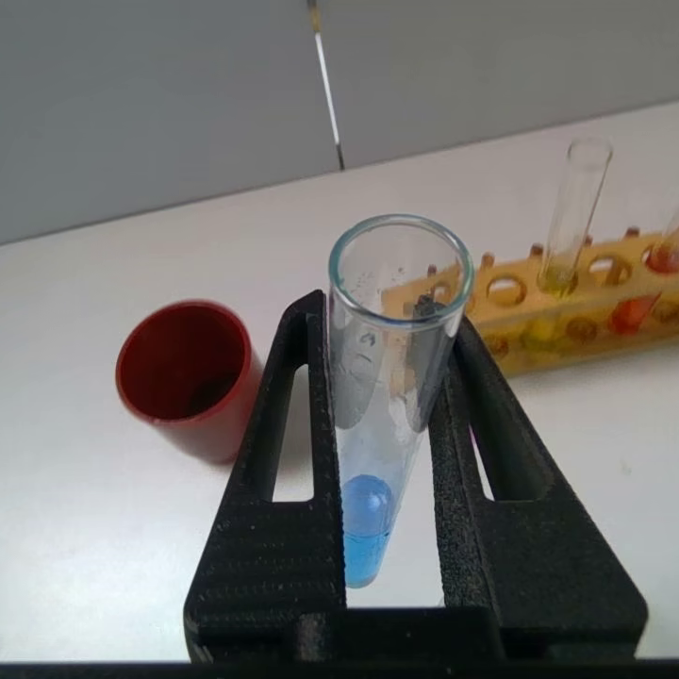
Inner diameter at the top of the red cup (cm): 7.5 centimetres
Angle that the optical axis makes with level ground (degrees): 60 deg
